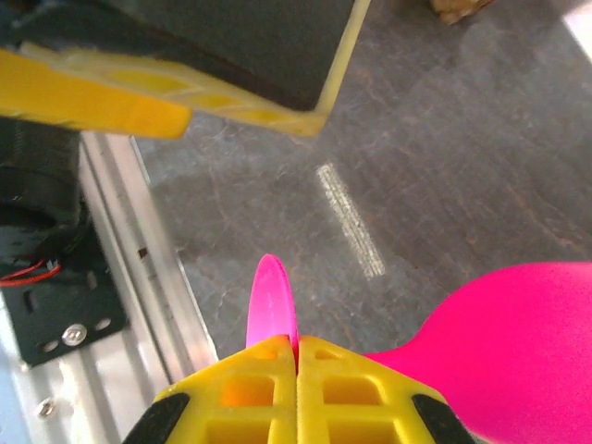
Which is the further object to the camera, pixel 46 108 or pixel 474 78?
pixel 474 78

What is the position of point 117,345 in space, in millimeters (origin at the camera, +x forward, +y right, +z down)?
(272, -138, 96)

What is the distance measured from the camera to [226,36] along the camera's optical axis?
0.042 m

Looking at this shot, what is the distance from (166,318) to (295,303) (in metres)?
0.109

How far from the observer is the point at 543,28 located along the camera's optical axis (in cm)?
57.4

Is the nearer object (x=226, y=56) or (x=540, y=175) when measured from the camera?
(x=226, y=56)

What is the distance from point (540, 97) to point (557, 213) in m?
0.181

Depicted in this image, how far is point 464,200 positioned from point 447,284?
0.345 feet

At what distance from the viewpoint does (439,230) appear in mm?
390

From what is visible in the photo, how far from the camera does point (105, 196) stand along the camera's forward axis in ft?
1.007

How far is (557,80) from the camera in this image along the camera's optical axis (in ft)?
1.770

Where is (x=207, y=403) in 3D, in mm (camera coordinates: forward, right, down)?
(61, -16, 31)

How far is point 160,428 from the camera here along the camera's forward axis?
5.4cm

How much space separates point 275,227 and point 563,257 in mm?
354

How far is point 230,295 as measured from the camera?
1.007 feet

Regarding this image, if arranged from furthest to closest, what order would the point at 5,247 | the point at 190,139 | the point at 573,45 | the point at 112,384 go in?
the point at 573,45, the point at 190,139, the point at 112,384, the point at 5,247

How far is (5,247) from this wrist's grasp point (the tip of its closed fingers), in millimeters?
189

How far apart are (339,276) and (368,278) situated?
0.097 ft

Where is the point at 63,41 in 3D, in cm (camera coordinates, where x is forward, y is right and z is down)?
(3.8, -2.5, -1.9)

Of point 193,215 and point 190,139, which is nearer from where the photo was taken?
point 193,215

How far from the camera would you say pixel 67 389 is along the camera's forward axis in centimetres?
25.3

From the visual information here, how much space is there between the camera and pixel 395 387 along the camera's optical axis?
0.066 m

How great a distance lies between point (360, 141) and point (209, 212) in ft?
0.600

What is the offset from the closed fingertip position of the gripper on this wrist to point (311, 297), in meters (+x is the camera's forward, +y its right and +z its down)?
(0.233, 0.010, 0.035)

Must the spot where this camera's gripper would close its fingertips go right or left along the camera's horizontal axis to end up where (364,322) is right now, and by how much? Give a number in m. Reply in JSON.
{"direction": "right", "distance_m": 0.060}

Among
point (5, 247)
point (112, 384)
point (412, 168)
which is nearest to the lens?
point (5, 247)

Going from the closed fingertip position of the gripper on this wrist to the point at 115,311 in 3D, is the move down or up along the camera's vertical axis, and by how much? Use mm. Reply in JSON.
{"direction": "down", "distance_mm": 35}
